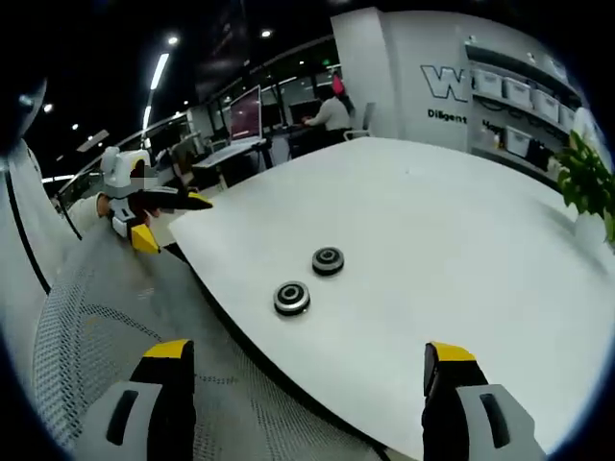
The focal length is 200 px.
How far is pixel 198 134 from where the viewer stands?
3411 mm

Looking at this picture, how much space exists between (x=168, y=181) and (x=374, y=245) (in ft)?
13.269

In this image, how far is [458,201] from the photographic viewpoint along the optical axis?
0.377 meters

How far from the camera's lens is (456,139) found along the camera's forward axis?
84.1cm

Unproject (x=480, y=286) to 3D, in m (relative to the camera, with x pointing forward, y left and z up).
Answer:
(0.199, -0.231, -0.057)

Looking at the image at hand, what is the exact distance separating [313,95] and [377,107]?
1846 mm

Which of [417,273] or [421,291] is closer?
[421,291]

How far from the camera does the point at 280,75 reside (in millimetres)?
3105

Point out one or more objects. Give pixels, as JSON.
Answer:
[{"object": "potted plant", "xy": [586, 183]}]

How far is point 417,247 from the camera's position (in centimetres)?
28.3

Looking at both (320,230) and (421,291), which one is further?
(320,230)

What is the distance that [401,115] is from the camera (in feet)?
6.231

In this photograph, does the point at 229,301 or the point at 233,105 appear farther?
the point at 233,105

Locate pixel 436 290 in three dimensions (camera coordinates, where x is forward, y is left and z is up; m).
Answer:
(0.215, -0.158, -0.058)

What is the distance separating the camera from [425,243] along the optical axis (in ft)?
0.941

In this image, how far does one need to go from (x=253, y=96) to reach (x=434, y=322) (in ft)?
2.971

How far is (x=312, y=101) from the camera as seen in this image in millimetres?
2885

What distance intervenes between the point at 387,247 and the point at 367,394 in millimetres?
211
